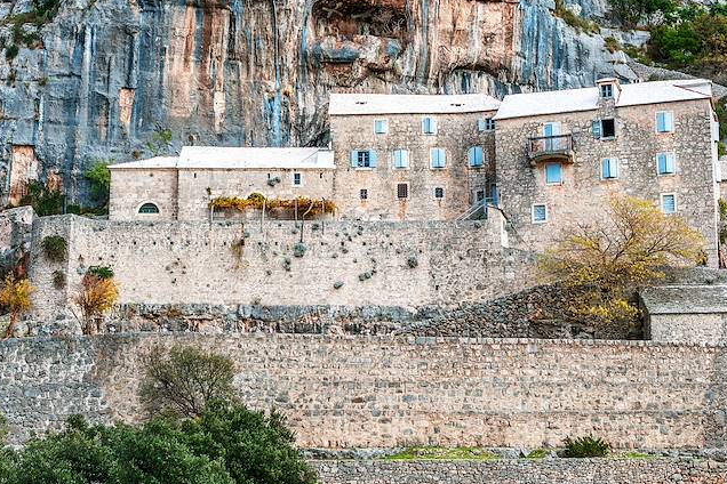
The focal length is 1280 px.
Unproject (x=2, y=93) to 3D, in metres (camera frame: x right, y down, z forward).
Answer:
(-19.55, -8.08, 69.12)

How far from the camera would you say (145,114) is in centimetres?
6877

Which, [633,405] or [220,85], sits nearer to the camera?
[633,405]

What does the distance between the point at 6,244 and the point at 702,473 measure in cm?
3793

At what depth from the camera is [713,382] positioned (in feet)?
142

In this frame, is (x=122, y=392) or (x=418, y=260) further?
(x=418, y=260)

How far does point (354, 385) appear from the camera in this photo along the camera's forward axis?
136 feet

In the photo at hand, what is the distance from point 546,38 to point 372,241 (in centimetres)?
2746

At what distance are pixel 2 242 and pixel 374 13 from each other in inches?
1003

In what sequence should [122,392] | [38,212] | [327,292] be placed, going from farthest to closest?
[38,212]
[327,292]
[122,392]

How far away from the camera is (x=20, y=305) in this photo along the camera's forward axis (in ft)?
173

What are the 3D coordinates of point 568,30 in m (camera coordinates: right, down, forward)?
(12.82, -13.25, 79.93)

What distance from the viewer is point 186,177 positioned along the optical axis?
60712 mm

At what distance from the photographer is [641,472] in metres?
37.9

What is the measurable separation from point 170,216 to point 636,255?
2180 centimetres

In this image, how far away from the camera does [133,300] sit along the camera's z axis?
54.8m

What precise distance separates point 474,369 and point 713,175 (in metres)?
21.3

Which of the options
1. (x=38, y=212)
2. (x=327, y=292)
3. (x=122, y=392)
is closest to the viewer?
(x=122, y=392)

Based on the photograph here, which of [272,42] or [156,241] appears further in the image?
[272,42]

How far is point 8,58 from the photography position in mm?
70077

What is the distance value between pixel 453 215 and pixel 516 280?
703 cm

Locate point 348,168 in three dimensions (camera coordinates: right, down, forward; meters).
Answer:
(-0.74, -3.54, 61.36)

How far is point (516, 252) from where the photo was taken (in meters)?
55.7
